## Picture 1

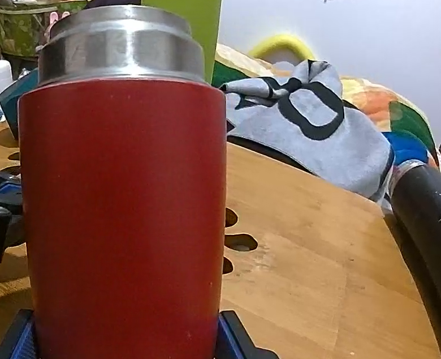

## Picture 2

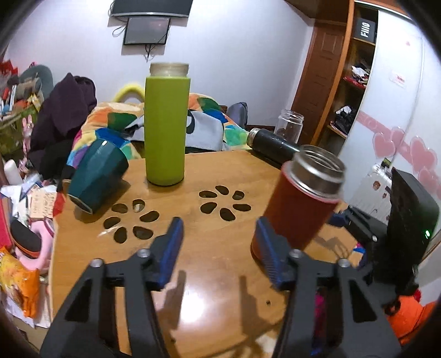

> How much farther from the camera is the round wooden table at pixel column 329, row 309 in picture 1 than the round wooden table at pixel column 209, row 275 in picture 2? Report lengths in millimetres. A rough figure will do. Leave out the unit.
40
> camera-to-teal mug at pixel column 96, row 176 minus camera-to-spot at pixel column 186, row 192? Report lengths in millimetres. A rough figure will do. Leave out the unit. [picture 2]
-84
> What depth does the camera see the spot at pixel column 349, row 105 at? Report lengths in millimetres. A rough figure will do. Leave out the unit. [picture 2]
1262
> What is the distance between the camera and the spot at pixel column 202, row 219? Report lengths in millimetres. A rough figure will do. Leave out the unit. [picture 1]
91
